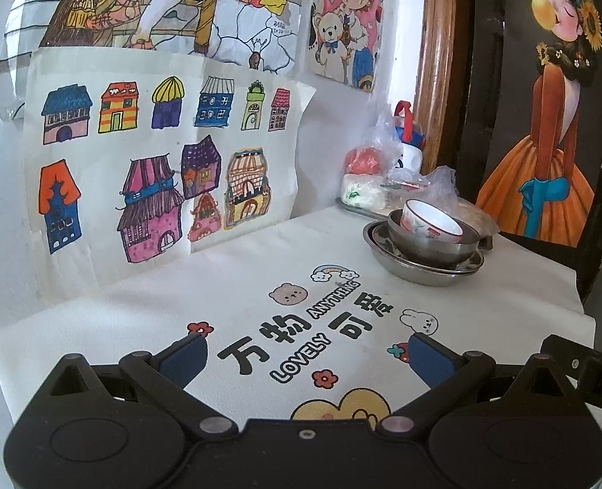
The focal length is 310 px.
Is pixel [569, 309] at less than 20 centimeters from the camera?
no
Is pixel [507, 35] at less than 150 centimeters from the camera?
yes
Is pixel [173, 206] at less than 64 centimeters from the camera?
yes
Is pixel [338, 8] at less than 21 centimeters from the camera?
no
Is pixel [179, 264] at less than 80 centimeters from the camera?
yes
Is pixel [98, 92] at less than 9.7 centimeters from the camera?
no
